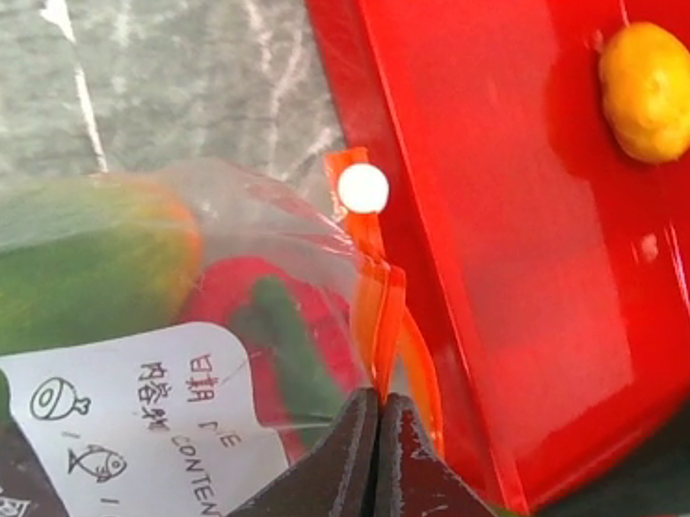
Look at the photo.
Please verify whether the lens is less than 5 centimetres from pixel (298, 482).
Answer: no
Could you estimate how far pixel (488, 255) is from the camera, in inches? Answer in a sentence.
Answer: The camera is separated from pixel (488, 255) by 17.5 inches.
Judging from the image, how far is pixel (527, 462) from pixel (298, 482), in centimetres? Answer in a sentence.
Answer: The real-world distance between pixel (527, 462) and pixel (298, 482) is approximately 38.9 centimetres.
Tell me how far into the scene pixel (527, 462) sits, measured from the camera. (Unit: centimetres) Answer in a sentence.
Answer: Pixel (527, 462) sits 45.0 centimetres from the camera.
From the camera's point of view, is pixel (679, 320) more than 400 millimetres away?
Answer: yes
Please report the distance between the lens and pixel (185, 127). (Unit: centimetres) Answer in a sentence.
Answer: In camera coordinates, pixel (185, 127) has a depth of 36.5 centimetres.
